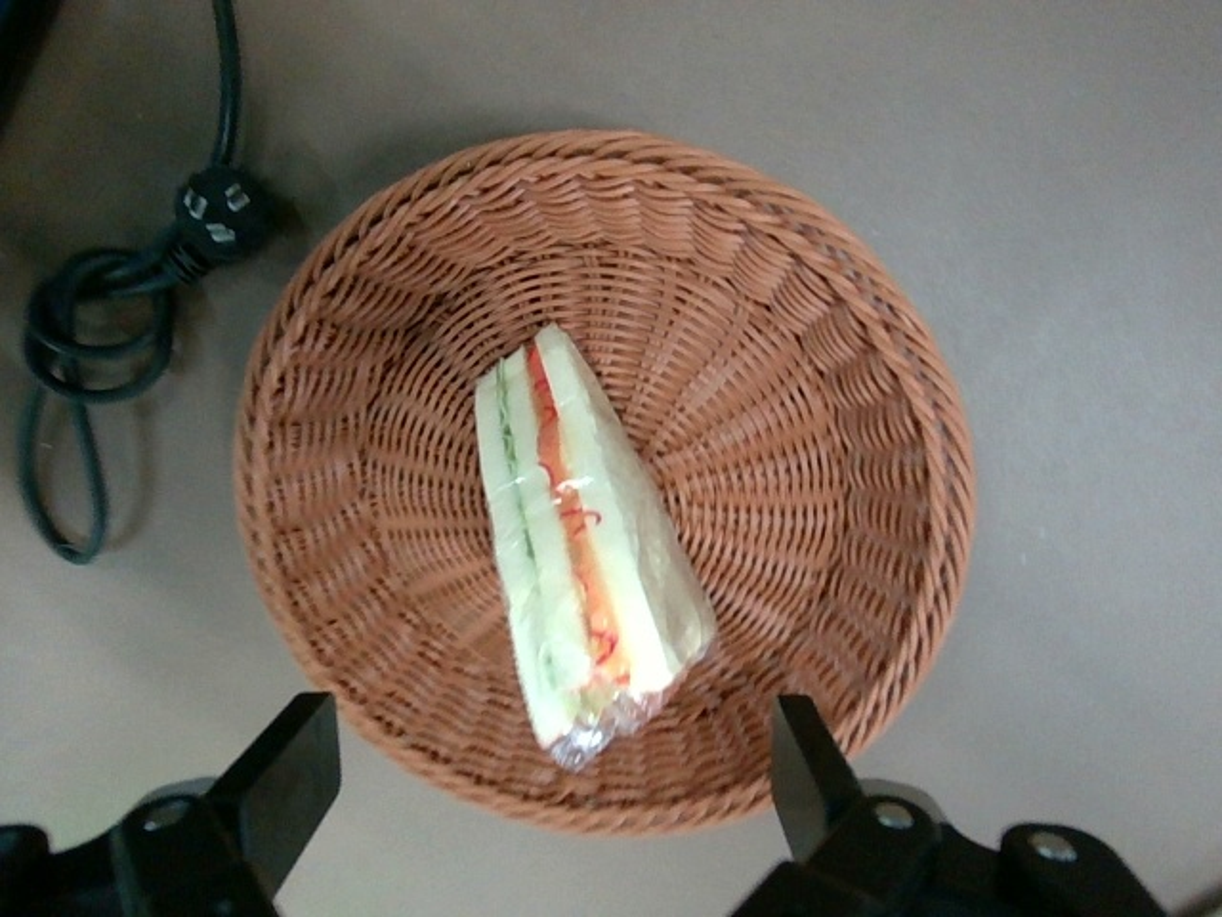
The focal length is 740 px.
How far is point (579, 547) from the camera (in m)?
0.247
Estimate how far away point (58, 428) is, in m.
0.368
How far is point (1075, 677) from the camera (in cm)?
34.7
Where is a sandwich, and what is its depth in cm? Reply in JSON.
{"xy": [583, 554], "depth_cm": 24.5}
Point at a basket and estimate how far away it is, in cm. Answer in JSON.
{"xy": [841, 381], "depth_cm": 29.9}
